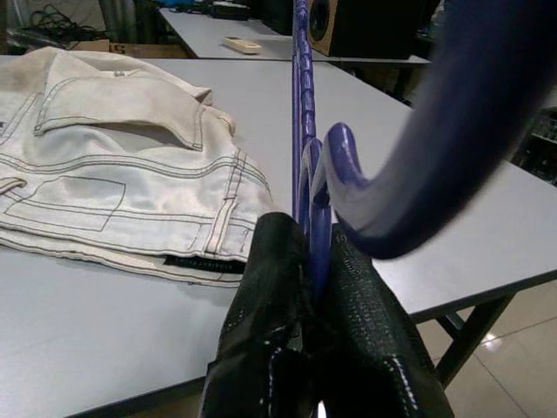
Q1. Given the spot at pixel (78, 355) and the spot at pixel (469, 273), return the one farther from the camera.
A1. spot at pixel (469, 273)

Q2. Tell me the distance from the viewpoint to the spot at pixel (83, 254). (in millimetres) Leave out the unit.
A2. 240

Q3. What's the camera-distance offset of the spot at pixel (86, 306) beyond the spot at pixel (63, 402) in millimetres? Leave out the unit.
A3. 43

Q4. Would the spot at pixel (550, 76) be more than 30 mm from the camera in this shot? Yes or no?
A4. yes

